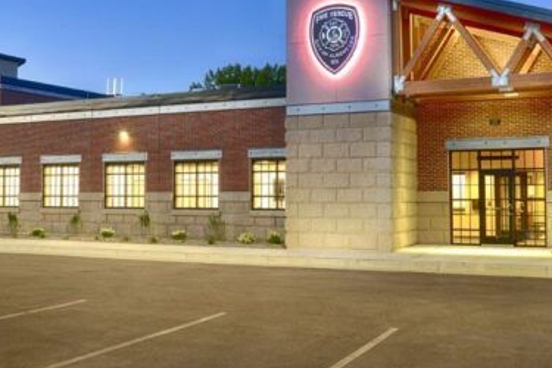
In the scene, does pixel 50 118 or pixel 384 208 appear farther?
pixel 50 118

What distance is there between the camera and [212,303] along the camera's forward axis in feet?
37.6

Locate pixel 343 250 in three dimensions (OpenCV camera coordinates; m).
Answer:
(1.91, 1.86, 19.31)

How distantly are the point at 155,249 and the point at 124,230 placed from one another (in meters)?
6.32

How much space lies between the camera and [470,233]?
21134mm

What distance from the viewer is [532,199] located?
805 inches

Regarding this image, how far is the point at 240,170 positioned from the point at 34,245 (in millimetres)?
7116

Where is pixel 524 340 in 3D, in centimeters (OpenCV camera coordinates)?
(309, 194, 855)

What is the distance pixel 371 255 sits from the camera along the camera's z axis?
704 inches

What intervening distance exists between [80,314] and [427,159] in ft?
44.3

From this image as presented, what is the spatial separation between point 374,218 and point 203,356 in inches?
474

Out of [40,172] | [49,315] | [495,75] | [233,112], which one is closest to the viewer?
[49,315]

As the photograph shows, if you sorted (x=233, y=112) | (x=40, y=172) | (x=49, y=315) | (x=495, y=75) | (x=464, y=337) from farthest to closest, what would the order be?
(x=40, y=172), (x=233, y=112), (x=495, y=75), (x=49, y=315), (x=464, y=337)

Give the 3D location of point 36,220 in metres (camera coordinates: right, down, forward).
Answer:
(-9.77, 1.45, 28.41)

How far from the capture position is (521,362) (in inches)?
295

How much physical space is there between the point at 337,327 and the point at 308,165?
11.2m

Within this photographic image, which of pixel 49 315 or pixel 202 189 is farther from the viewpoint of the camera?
pixel 202 189

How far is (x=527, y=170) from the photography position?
805 inches

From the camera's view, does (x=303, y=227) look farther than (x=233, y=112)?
No

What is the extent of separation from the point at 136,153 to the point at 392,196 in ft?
36.2

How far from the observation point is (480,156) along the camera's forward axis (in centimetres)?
2099

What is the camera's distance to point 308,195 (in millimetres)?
20314

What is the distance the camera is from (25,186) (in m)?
28.9
